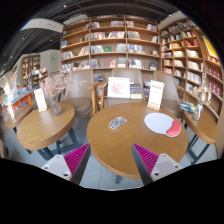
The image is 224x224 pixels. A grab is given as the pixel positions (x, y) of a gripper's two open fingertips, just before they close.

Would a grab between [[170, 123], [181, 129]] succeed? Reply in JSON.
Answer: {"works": true}

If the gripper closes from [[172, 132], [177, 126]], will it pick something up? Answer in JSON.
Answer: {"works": false, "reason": "too_narrow"}

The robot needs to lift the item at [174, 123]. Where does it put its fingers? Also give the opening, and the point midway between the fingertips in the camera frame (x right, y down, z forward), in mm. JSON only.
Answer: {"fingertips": [[170, 126], [180, 132]], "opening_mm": 84, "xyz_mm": [378, 106, 414]}

